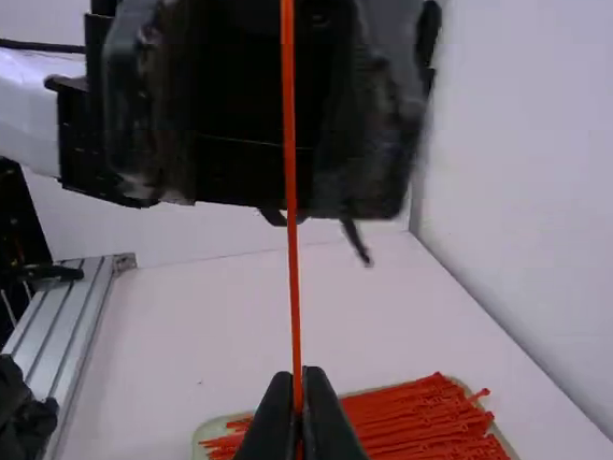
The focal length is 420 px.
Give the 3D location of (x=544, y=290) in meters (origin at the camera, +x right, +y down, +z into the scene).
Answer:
(0.353, 0.090, 0.628)

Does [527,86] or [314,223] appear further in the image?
[314,223]

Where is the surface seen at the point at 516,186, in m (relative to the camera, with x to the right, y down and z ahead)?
(0.330, -0.068, 0.667)

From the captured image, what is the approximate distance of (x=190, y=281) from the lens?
0.829m

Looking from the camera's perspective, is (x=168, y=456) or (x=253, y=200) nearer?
(x=253, y=200)

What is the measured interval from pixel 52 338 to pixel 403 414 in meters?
0.530

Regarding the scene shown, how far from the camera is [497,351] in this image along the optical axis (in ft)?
2.130

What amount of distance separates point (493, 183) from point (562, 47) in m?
0.228

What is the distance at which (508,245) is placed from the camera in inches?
27.50

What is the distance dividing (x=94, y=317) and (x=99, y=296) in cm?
5.5

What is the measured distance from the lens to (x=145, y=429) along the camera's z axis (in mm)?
531

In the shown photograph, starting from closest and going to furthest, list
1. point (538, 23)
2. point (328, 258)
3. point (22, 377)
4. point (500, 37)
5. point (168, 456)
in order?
1. point (22, 377)
2. point (168, 456)
3. point (538, 23)
4. point (500, 37)
5. point (328, 258)

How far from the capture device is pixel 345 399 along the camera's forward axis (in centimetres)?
56.5

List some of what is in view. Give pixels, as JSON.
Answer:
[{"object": "strap", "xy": [290, 190]}]

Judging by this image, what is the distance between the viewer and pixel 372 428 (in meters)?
0.519

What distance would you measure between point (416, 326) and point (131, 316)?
49.3 centimetres

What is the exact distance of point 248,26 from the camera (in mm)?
112

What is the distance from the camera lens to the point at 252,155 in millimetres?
125
